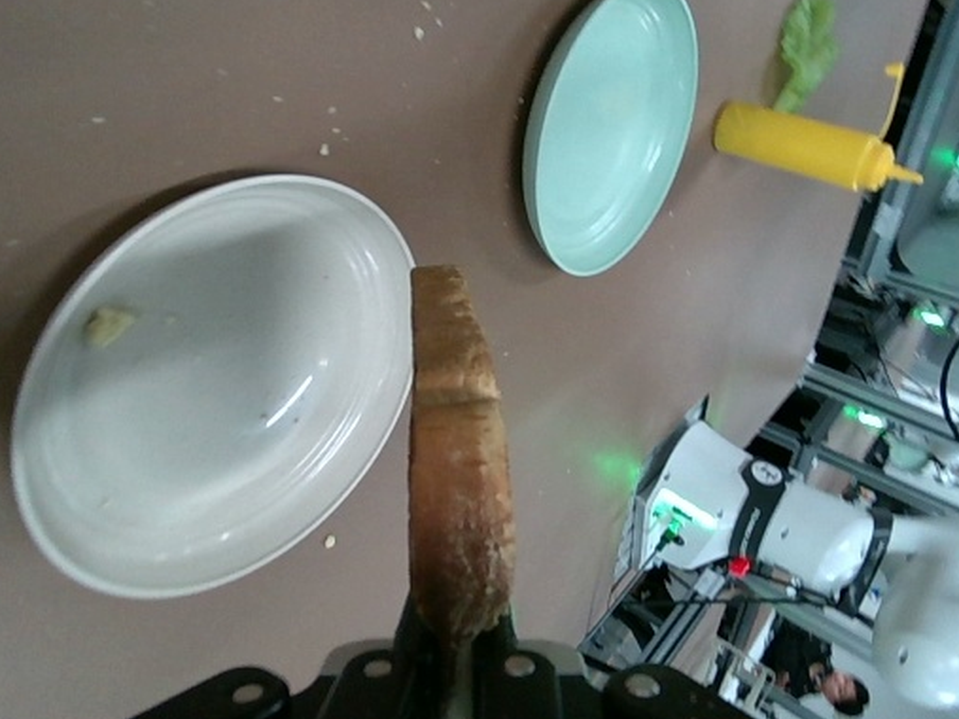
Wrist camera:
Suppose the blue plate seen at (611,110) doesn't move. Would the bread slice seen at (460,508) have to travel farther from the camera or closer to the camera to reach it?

farther

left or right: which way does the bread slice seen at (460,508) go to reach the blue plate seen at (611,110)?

right

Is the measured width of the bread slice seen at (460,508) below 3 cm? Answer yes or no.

yes

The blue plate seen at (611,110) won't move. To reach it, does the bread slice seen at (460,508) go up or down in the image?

up

